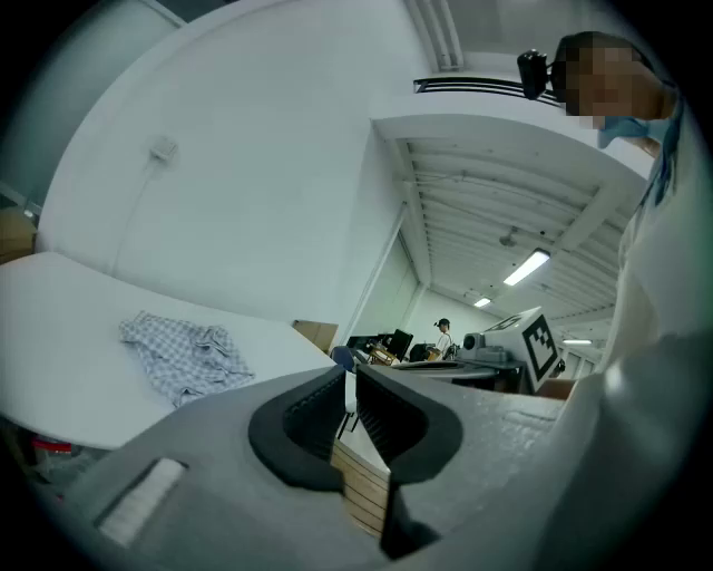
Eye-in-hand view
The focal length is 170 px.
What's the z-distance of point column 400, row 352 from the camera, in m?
3.311
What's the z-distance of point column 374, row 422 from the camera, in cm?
8.0
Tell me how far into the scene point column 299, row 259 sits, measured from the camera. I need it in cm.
105.8
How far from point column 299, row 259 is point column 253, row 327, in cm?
53.6
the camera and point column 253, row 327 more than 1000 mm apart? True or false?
False.
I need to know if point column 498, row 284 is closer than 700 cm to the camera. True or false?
True.
